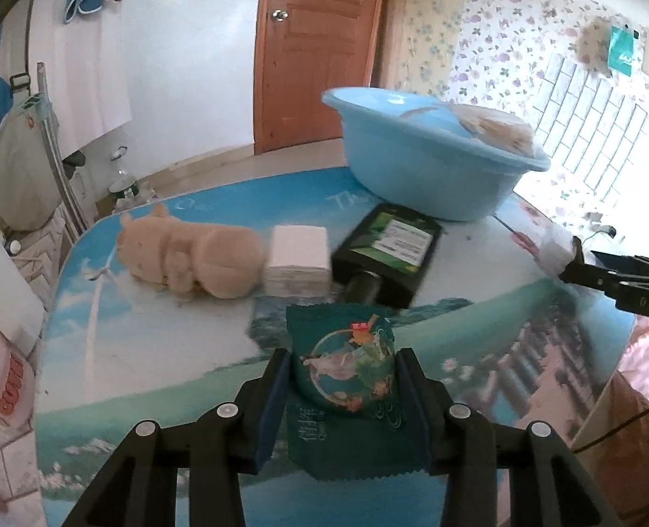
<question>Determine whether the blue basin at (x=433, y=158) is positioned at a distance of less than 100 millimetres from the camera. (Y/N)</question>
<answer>N</answer>
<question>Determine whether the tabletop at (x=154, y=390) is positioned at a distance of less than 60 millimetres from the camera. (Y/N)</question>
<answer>N</answer>
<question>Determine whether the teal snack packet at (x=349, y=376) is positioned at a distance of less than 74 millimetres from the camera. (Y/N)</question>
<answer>N</answer>
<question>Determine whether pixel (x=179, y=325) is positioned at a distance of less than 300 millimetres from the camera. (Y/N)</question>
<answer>Y</answer>
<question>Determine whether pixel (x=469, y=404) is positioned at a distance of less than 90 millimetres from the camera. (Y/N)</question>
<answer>N</answer>
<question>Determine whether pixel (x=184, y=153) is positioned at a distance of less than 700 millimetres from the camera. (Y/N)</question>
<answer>N</answer>
